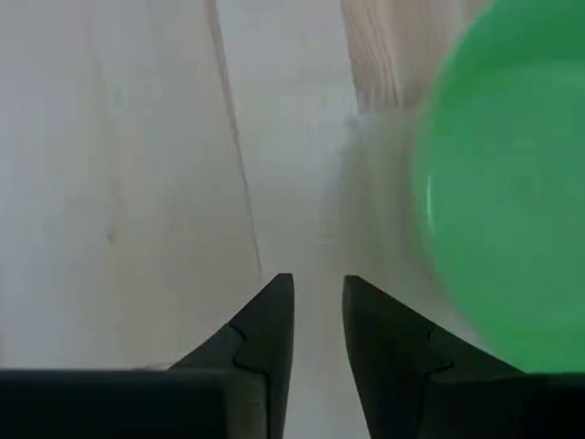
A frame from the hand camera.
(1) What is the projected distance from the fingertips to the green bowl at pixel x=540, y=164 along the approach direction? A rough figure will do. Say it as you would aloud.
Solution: Four centimetres
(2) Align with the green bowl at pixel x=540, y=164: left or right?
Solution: Right
